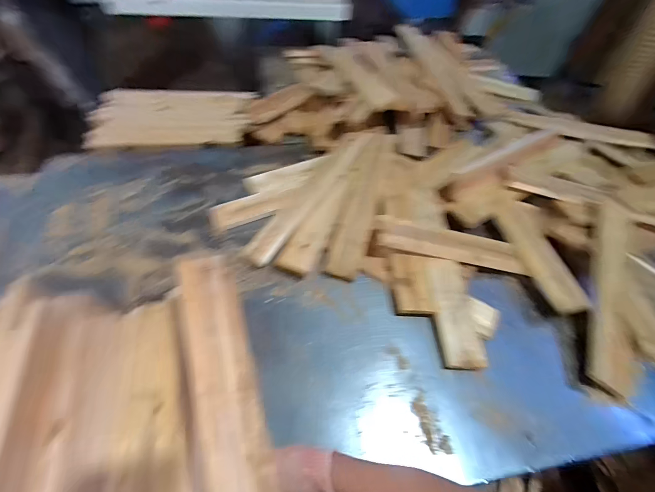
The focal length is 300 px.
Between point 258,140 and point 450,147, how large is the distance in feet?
2.38

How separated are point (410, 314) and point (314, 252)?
0.28 m

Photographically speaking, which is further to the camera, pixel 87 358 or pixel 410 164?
pixel 410 164

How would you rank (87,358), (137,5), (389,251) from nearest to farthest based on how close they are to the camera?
(87,358), (389,251), (137,5)

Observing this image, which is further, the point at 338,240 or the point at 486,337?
the point at 338,240

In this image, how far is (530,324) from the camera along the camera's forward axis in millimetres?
754

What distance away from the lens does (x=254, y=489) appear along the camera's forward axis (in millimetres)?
365

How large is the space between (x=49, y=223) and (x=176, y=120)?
0.62m

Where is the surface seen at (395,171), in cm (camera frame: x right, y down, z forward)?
(21.0, -23.2, 94.5)

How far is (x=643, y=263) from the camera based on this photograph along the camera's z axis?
0.89m

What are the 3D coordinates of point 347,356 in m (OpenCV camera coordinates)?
(0.044, 0.243, 0.668)

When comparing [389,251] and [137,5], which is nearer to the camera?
[389,251]

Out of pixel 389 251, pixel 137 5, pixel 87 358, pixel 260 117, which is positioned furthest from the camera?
pixel 137 5

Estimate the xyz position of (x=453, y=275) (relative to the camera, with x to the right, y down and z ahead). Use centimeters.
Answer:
(30.4, 7.2, 73.1)

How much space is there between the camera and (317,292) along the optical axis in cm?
73.0

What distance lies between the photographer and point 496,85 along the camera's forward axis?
1458 mm

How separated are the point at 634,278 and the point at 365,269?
716 millimetres

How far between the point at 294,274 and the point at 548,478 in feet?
4.06

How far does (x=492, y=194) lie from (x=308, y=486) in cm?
90.1

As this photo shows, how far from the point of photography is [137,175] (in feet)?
3.32

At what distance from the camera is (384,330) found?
68.8 centimetres

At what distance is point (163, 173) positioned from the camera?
39.47 inches

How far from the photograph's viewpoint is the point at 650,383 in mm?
698
